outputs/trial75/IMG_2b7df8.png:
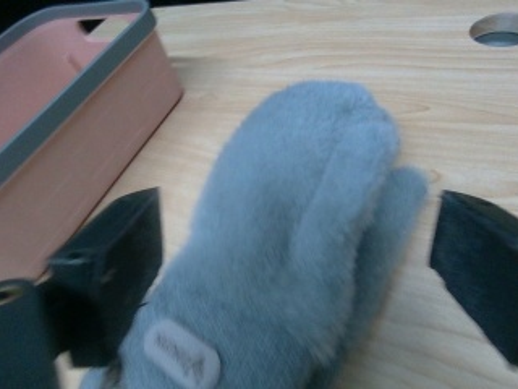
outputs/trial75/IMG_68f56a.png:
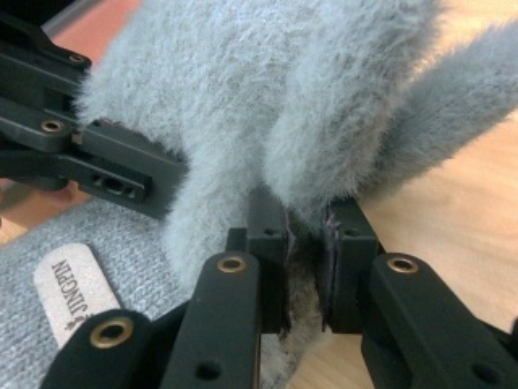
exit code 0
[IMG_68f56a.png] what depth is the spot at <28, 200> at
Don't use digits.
Two hundred twenty-eight millimetres.
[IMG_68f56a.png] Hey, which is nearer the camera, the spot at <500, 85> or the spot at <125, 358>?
The spot at <125, 358>.
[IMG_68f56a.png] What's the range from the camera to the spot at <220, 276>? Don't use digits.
Sixty-six millimetres.
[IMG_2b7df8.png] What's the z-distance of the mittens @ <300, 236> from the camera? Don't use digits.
One hundred fifty-seven millimetres.
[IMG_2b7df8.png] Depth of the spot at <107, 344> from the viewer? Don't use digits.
Sixty-nine millimetres.
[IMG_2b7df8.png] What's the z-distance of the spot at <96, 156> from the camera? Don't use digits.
Two hundred eighty-four millimetres.
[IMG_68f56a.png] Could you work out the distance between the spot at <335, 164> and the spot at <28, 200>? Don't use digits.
Two hundred twenty millimetres.
